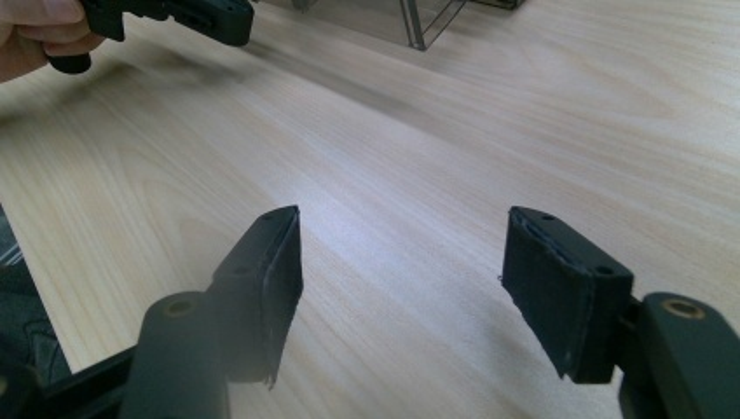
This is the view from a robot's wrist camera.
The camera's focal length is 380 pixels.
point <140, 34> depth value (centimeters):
29.8
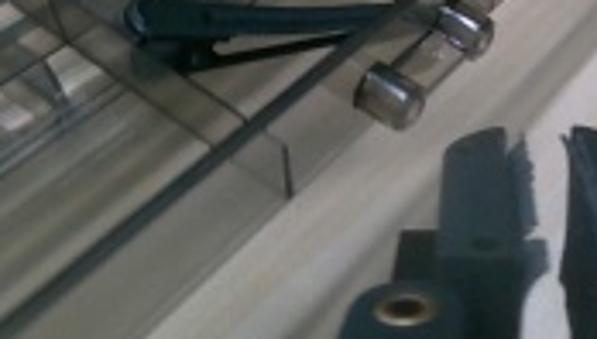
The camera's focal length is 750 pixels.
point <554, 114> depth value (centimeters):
19.5
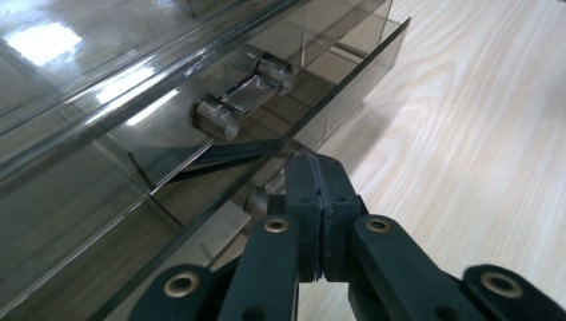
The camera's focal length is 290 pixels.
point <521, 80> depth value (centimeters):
22.9
